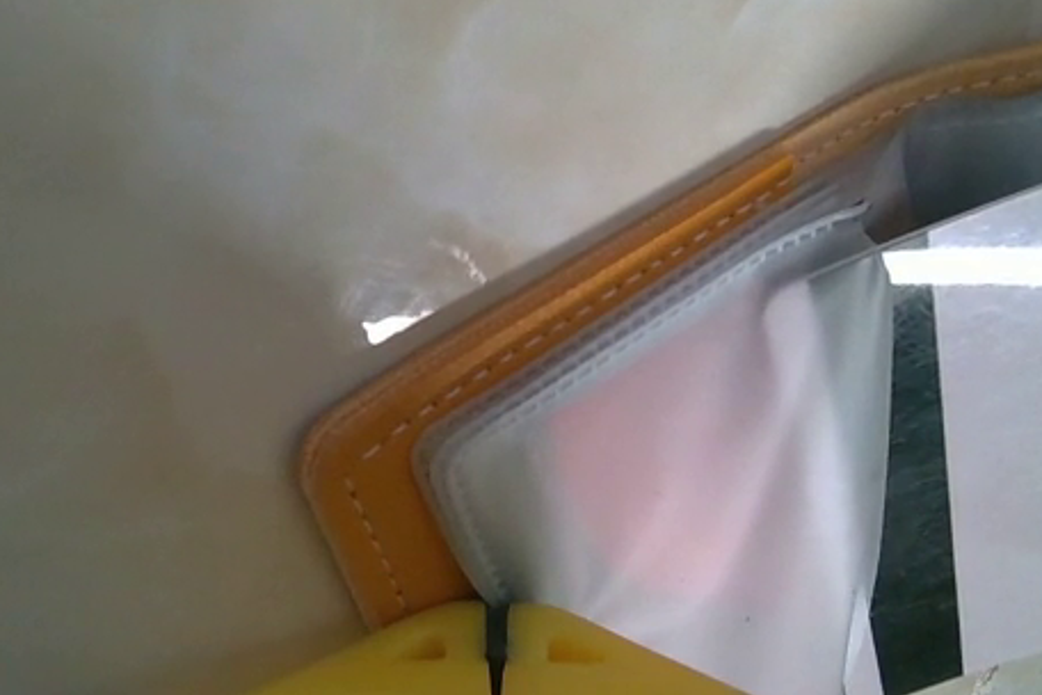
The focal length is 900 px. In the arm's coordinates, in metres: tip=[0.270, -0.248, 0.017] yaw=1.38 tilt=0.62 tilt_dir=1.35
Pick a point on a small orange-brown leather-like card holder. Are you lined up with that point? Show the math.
Small orange-brown leather-like card holder: at (364, 488)
Going straight down, the gripper lands at: (470, 622)
Error right in the picture ≈ -0.013 m
Error up in the picture ≈ 0.025 m
Picture right, in the arm's axes = (cos(yaw), sin(yaw)) = (cos(1.38), sin(1.38)) = (0.190, 0.982)
Picture up, in the arm's axes = (-sin(yaw), cos(yaw)) = (-0.982, 0.190)
Move = error right * picture right + error up * picture up = -0.013 * (0.190, 0.982) + 0.025 * (-0.982, 0.190) = (-0.027, -0.008) m
Target = tip + move = (0.270, -0.248) + (-0.027, -0.008) = (0.243, -0.256) m
Length of the move = sqrt((-0.027)^2 + (-0.008)^2) = 0.028 m
Lined up (within 0.02 m)? 0.028 >= 0.02, so no
